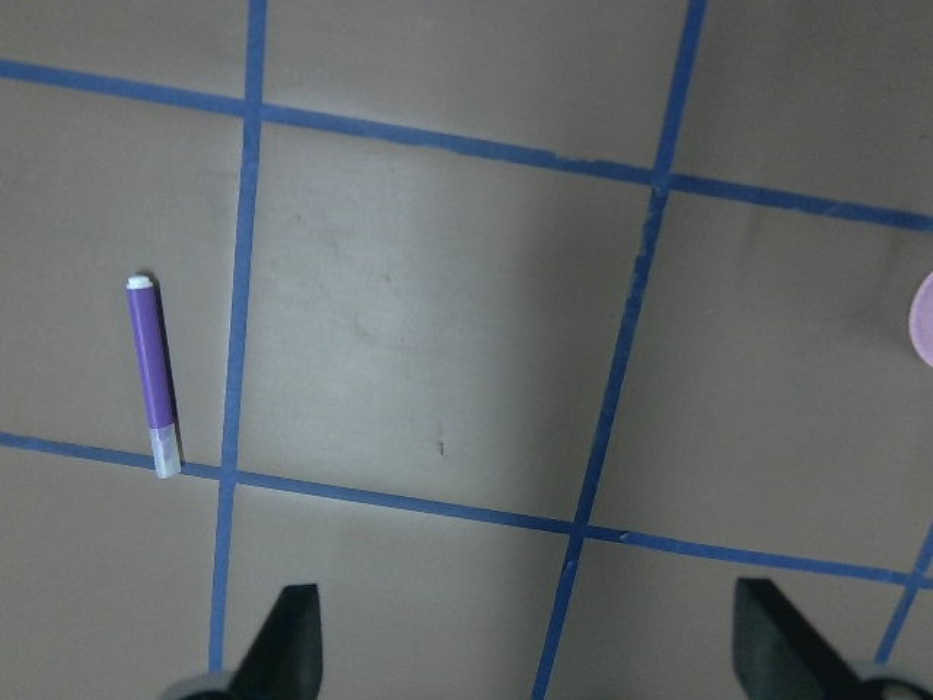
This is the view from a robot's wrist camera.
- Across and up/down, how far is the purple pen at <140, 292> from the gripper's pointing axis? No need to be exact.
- 0.21m left / 0.07m up
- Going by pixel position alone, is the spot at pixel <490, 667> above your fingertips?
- No
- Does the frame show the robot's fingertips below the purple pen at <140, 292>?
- Yes
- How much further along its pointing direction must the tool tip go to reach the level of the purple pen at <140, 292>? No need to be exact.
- About 0.26m
